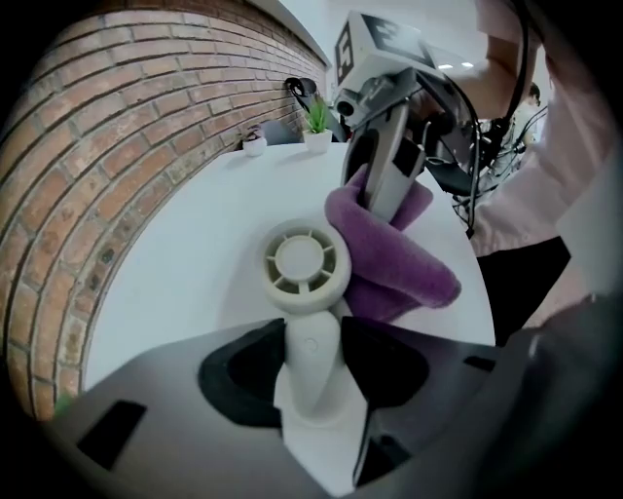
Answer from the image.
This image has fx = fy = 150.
### Less than 8 cm between the lens and the spot at <179, 296>?
[A] No
[B] Yes
A

### How far away from the viewer does the round grille at <302, 269> sit?
[A] 9 cm
[B] 4 cm
A

### Of the spot at <224, 294> and the spot at <337, 355>, which is a longer way from the camera?
[A] the spot at <224, 294>
[B] the spot at <337, 355>
A

### distance from camera to the spot at <423, 214>?
[A] 17 cm
[B] 112 cm
[C] 32 cm
[D] 60 cm
A

### Estimate the distance between the camera and the spot at <276, 344>.
[A] 8 cm
[B] 12 cm
[C] 5 cm
A

